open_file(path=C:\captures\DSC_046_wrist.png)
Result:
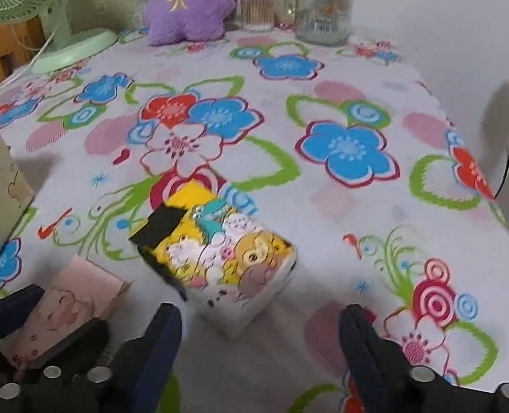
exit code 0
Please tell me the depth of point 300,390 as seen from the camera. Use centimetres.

12.4 centimeters.

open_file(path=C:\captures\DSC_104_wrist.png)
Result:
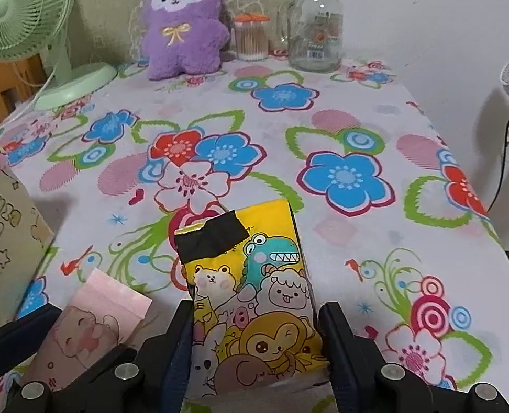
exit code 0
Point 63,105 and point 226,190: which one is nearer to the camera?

The closer one is point 226,190.

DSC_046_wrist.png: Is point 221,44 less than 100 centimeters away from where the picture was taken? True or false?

True

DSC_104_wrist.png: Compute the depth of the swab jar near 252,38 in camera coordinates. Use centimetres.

The swab jar near 252,38 sits about 48.5 centimeters away.

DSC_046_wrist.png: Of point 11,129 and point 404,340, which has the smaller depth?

Point 404,340 is closer to the camera.

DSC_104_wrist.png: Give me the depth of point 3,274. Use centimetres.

Close to 16.6 centimeters.

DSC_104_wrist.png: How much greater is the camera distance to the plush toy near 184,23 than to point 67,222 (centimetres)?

The plush toy near 184,23 is 18.6 centimeters farther back.

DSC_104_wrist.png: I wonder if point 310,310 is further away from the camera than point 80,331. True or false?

False

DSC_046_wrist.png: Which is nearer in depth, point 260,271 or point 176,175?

The closer one is point 260,271.

